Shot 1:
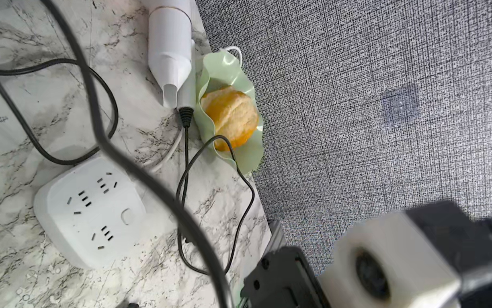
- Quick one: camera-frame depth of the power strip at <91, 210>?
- About 0.260 m.
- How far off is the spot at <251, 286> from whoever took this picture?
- About 0.154 m.
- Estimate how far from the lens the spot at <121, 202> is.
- About 0.294 m.
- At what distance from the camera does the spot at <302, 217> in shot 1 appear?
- About 0.750 m.
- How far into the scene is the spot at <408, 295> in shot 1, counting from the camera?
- About 0.082 m.
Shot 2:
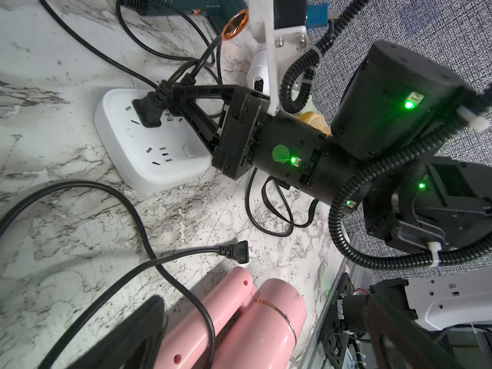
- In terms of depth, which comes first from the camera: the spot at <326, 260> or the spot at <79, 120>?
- The spot at <79, 120>.
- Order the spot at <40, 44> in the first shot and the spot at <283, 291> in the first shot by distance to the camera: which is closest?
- The spot at <283, 291> in the first shot.
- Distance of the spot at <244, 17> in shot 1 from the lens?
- About 0.640 m.
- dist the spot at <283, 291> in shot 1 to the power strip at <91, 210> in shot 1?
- About 0.221 m.
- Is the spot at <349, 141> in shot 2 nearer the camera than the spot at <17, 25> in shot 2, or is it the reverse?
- The spot at <349, 141> in shot 2.
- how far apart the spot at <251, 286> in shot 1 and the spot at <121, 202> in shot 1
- About 0.203 m.
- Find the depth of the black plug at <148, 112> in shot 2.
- About 0.210 m.
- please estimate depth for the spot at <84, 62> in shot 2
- About 0.221 m.
